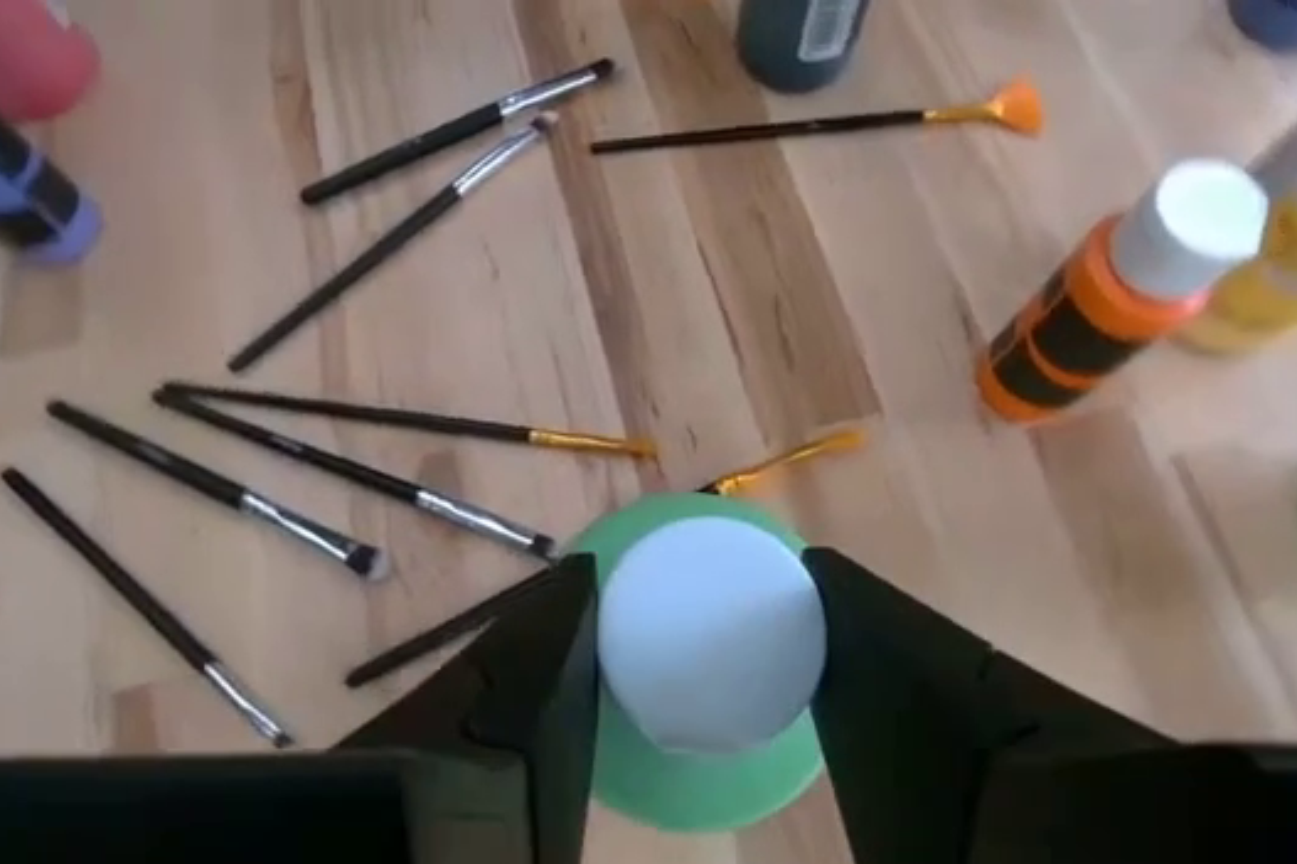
> Tell me if the orange-and-black bottle at (1123, 294) would slide into a 10 mm opening without touching the sides.
Nope
> What's your best estimate of how long the orange-and-black bottle at (1123, 294) is in millimeters?
Around 99 mm
